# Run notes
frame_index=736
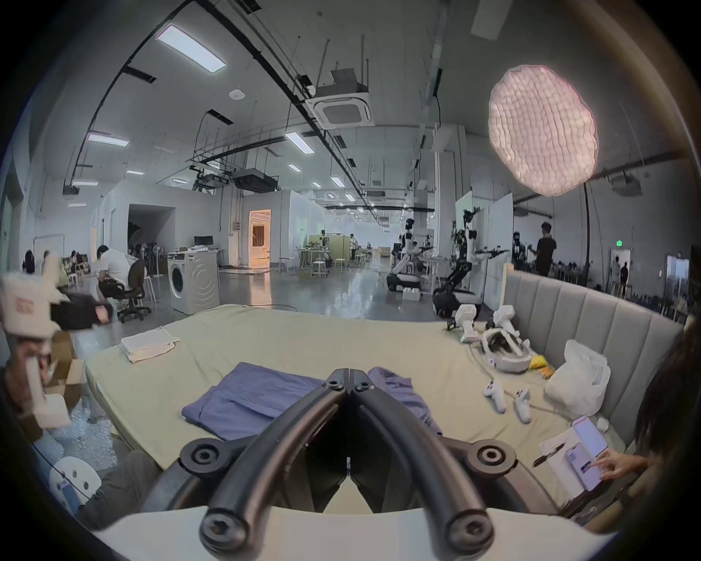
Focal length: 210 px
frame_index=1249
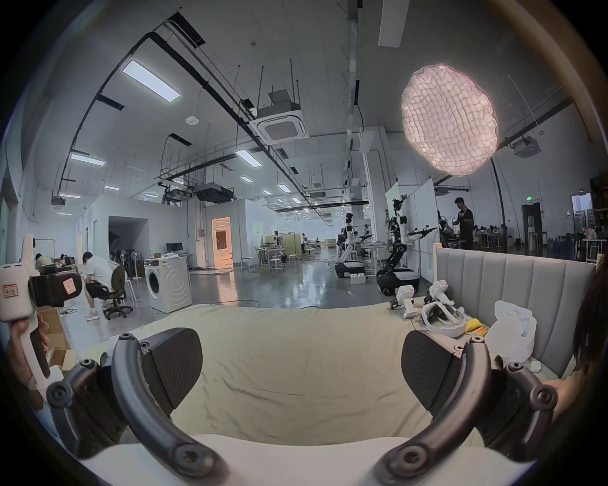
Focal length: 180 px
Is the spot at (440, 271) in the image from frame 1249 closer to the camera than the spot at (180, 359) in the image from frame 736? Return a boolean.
false
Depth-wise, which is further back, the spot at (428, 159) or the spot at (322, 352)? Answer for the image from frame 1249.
spot at (428, 159)
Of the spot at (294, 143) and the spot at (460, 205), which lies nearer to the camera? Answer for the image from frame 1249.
spot at (460, 205)
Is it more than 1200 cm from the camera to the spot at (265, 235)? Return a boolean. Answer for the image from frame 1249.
false
